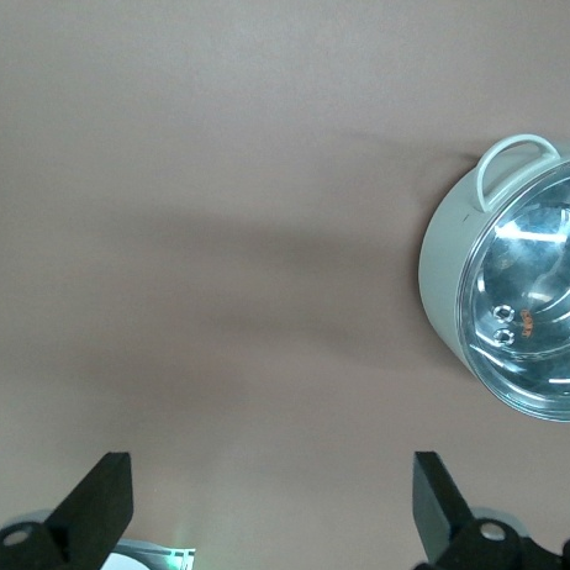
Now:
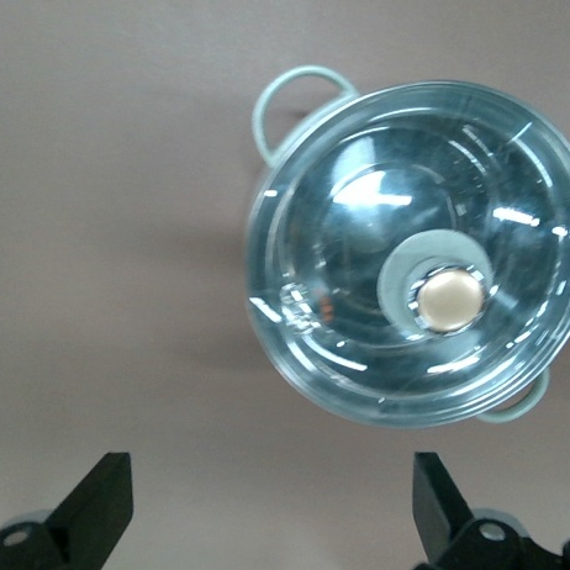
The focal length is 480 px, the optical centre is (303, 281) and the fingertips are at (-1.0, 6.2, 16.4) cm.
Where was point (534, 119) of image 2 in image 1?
out of view
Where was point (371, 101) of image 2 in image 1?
out of view
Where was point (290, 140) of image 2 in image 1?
[503, 190]
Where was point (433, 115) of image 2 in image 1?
out of view
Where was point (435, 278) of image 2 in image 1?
out of view
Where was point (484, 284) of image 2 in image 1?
out of view
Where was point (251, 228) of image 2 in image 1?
[470, 259]
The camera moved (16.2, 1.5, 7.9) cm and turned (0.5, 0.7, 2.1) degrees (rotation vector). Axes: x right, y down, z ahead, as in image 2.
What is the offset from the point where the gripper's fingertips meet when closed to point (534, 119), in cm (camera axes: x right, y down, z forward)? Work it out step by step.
Match in image 1: out of view, so can't triangulate
Depth ≈ 30.4 cm
Right of the camera ≈ 14.8 cm
Down from the camera ≈ -10.4 cm
Offset = (right, down, depth) - fingertips = (14.8, -10.4, 30.4) - (-1.0, 6.2, 16.4) = (15.8, -16.6, 14.0) cm
Between the fingers? no
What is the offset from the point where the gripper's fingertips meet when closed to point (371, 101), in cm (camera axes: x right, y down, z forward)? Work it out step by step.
Match in image 1: out of view, so can't triangulate
Depth ≈ 29.2 cm
Right of the camera = (x - centre x) · depth / focal length = (371 - 303) · 29.2 / 480 = 4.1 cm
Down from the camera = (y - centre y) · depth / focal length = (101 - 281) · 29.2 / 480 = -10.9 cm
Offset = (right, down, depth) - fingertips = (4.1, -10.9, 29.2) - (-1.0, 6.2, 16.4) = (5.1, -17.1, 12.8) cm
Between the fingers? no
